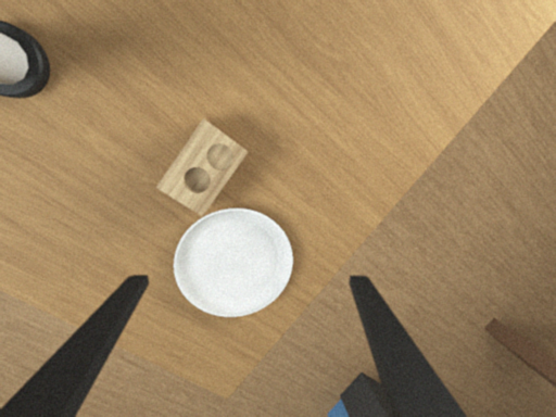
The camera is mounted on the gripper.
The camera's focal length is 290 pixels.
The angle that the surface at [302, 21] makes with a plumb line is 90°.
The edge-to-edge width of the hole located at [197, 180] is 3.7 cm.
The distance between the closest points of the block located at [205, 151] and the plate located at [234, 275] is 1.2 cm.
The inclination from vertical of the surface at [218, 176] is 89°.
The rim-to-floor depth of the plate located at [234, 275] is 1.6 cm.
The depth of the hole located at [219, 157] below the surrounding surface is 0.6 cm.
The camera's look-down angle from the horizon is 72°.
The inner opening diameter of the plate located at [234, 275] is 19.5 cm.
